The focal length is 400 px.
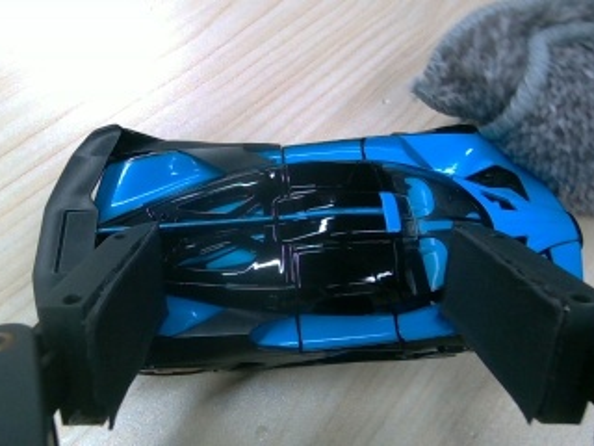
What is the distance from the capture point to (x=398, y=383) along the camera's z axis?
0.119 metres

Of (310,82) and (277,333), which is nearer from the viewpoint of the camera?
(277,333)

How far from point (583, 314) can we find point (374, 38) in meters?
0.155

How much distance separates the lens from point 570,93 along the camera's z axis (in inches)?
4.69

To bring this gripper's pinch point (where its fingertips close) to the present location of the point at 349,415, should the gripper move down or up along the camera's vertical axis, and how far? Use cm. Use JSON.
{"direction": "down", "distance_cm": 4.7}

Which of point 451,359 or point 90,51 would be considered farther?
point 90,51

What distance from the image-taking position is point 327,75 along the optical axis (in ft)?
0.568

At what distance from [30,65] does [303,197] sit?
0.153 meters

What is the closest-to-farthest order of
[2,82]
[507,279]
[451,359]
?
[507,279] < [451,359] < [2,82]

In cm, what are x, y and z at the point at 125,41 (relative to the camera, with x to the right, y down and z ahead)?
(-7.8, -8.3, 17.7)

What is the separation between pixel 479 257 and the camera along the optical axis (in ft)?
0.268

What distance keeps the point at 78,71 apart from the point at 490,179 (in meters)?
0.167

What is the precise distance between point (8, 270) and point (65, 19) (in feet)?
0.414

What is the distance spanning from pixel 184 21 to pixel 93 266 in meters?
0.155

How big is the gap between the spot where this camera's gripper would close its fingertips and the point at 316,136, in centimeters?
6.1

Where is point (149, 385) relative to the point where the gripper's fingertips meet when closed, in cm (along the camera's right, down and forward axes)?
(-4.4, 4.0, 0.1)

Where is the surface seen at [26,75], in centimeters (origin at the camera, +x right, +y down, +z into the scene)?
(-11.8, -6.4, 16.6)

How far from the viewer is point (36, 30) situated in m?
0.178

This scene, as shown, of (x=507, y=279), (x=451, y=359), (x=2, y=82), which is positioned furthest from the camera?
(x=2, y=82)

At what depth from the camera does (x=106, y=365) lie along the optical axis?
2.51 inches

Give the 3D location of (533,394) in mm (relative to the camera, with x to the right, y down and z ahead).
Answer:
(40, 29, 71)

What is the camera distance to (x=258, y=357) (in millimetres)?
96

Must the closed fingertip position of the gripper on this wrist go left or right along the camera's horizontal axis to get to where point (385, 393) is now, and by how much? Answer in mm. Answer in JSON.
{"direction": "right", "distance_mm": 25}

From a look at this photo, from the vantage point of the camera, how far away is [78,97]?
0.162 metres

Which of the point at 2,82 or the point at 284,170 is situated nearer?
the point at 284,170

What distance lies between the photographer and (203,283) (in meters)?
0.089

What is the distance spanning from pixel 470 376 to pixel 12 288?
0.480 ft
